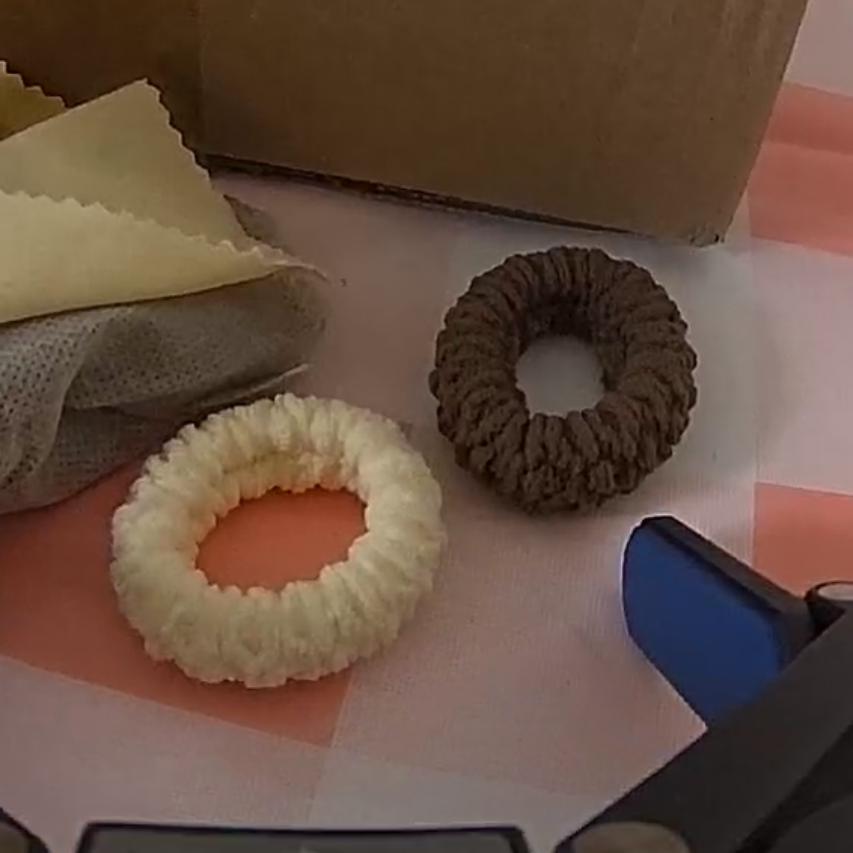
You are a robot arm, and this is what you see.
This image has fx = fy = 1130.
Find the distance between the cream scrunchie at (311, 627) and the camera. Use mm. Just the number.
141

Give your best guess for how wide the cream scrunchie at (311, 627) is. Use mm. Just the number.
47

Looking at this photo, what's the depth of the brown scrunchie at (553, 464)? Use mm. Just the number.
157

